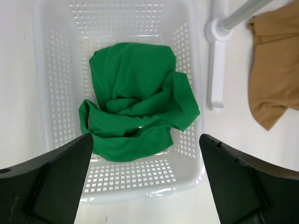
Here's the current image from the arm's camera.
deeper object, the white basket at (194, 168) vs the point at (152, 199):
The point at (152, 199)
the point at (262, 112) or the point at (46, 22) farther away:
The point at (262, 112)
the point at (281, 27) observed depth:
43.4 cm
the white basket at (194, 168) / the point at (281, 27) distance:
40.2 cm
real distance the point at (127, 117) to the point at (247, 15):
28.6 cm
distance from camera to the point at (145, 151):
39.2 cm
depth of the point at (247, 15):
32.3 cm
